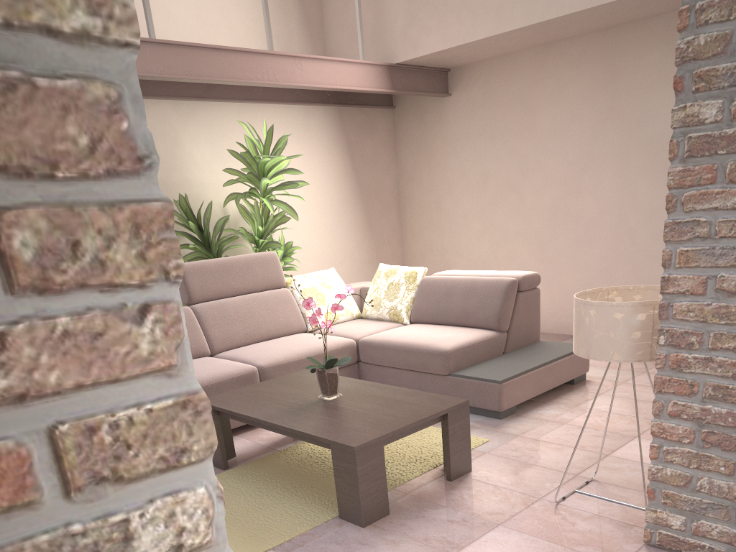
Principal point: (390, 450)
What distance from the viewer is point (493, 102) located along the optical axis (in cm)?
549

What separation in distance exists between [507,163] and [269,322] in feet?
8.74

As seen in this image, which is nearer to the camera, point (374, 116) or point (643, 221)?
point (643, 221)

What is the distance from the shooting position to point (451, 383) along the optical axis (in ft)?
12.7

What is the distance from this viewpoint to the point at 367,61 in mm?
5043

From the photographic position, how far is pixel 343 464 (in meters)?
2.58

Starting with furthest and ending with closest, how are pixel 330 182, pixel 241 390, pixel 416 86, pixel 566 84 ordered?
pixel 330 182, pixel 416 86, pixel 566 84, pixel 241 390

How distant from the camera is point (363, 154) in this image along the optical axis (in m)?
6.12

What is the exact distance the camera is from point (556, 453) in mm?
3183

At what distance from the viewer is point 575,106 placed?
5015 millimetres

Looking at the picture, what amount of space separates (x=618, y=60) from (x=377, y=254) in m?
2.66

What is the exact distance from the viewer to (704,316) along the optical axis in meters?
1.94

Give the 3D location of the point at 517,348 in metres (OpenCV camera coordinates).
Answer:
(0.84, -0.67, 4.31)

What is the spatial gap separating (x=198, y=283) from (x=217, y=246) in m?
0.87

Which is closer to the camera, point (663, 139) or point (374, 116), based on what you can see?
point (663, 139)

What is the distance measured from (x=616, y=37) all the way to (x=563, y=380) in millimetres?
2636

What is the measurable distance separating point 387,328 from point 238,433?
135cm

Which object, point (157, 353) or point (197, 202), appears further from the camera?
point (197, 202)

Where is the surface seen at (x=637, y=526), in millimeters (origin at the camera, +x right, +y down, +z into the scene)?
(929, 287, 2449)

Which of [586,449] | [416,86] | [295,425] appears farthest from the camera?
[416,86]

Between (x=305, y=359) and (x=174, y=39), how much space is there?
9.13 feet

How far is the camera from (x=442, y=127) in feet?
19.4

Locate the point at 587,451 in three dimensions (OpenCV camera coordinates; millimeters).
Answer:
(961, 8, 3169)
